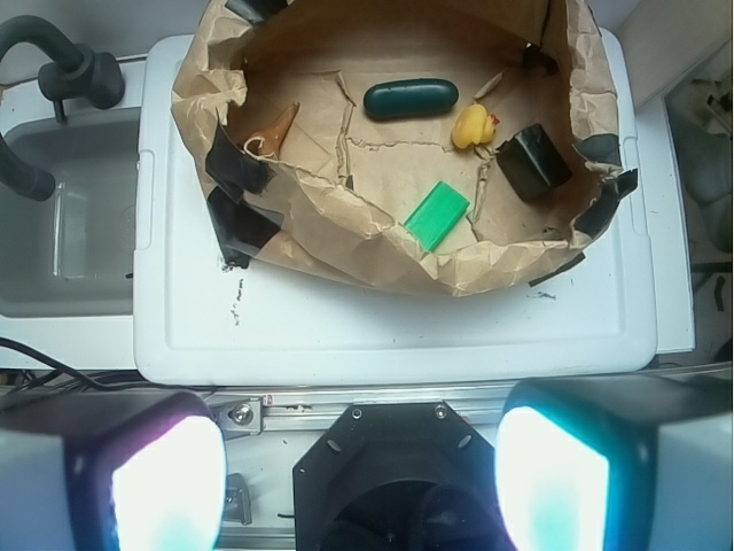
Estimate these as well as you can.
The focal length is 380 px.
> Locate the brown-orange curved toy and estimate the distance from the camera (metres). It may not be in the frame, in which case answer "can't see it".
(275, 127), 0.30 m
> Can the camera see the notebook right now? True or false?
False
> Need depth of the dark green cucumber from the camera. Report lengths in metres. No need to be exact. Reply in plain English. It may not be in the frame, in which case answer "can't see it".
It's about 0.29 m away.
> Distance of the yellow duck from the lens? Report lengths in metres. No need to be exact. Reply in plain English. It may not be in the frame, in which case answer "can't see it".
It's roughly 0.28 m from the lens.
